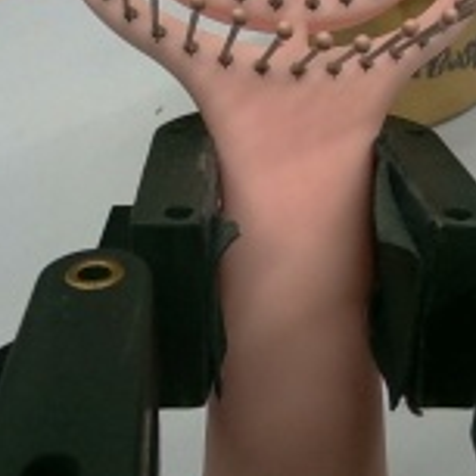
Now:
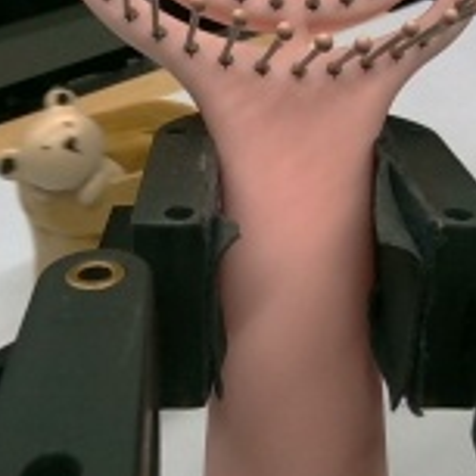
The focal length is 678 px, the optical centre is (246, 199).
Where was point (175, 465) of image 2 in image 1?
hidden
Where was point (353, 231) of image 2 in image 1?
moved
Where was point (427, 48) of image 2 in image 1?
on the gripper
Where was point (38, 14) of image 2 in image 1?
out of view
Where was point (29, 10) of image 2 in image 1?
out of view
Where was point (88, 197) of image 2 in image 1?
out of view
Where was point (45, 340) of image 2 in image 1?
on the gripper
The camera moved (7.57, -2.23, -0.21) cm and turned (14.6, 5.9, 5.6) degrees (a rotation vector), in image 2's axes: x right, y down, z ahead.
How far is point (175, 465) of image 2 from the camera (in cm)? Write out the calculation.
In image 1: hidden, so can't triangulate
Estimated depth: about 22.2 cm
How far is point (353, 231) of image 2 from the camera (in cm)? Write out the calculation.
In image 1: it moved, so can't triangulate
Estimated depth: about 9.6 cm
